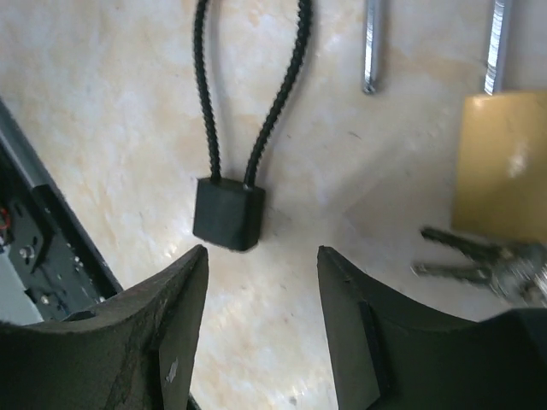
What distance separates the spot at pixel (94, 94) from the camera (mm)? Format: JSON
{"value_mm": 228}
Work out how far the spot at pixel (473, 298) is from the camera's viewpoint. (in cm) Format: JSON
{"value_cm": 12.8}
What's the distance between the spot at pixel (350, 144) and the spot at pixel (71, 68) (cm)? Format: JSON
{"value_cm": 21.3}
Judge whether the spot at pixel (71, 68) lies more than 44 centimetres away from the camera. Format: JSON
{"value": false}
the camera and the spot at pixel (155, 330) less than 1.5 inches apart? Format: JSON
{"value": false}
